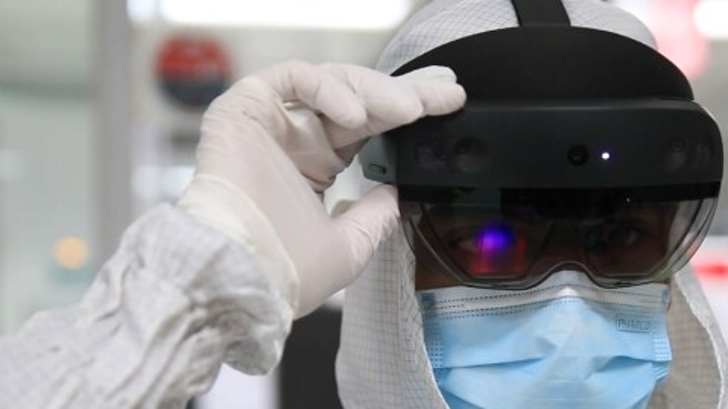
Operator: Along the viewing direction, how far away is the blue face mask at x=549, y=371? I need it in metres. Leave out the unit.
Robot: 0.876
Operator: How far is the tinted visor lens at x=555, y=231 from where the picture was taken? I need it in metres. Leave out the unit.
Robot: 0.878
Operator: So how far away from us is the white latex glove at x=303, y=161 in this picture? I need it in metres. Leave out the unit.
Robot: 0.860
Operator: How far from the camera would you say the point at x=259, y=298 is? I need it in metres. Leave out the unit.
Robot: 0.779
Operator: Where along the depth axis is the point at x=350, y=364, counting from the camera? I need it in metres. Leave out the unit.
Robot: 0.983
Operator: Estimate depth: the point at x=395, y=400. I need it in metres. Leave out the unit.
Robot: 0.938
Operator: Depth estimate for the point at x=432, y=342, please. I need it in metres. Leave out the unit.
Robot: 0.908
